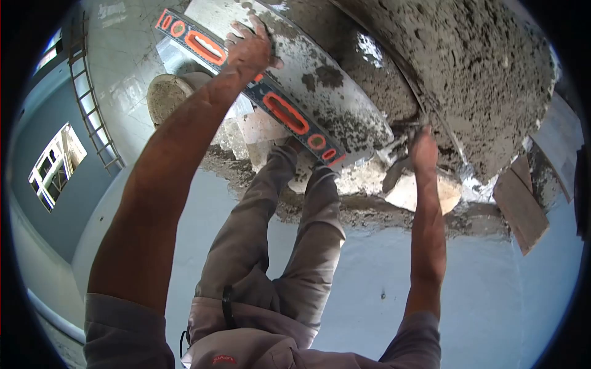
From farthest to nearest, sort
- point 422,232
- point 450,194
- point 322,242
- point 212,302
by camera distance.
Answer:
point 450,194 > point 322,242 > point 212,302 > point 422,232

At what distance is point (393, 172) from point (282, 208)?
60.5 cm

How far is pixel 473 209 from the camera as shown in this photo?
0.71 metres

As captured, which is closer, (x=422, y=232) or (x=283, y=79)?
(x=422, y=232)

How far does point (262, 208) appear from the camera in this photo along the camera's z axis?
553 mm

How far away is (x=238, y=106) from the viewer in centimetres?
58.3

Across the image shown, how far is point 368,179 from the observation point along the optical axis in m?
0.90

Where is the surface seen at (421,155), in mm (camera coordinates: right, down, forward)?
(263, -80, 347)

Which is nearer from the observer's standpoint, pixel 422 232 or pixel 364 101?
pixel 422 232

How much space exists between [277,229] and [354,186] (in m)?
0.45

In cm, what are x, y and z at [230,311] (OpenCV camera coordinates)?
(-15.7, 26.7, 34.0)

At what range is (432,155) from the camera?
13.52 inches

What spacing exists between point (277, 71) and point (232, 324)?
0.57 metres

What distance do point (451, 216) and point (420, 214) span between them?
0.65 metres

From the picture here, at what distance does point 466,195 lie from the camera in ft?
2.36

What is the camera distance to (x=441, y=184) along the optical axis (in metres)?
0.54

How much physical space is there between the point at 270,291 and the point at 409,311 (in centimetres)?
32.0

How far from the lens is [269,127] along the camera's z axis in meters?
0.68

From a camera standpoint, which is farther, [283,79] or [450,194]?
[450,194]

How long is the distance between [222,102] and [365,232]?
2.555ft

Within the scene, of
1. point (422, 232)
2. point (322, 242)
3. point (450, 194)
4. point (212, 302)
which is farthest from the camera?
point (450, 194)

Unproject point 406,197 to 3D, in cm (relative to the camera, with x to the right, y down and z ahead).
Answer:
(39.5, 1.8, 62.7)

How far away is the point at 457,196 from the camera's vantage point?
57.4 cm
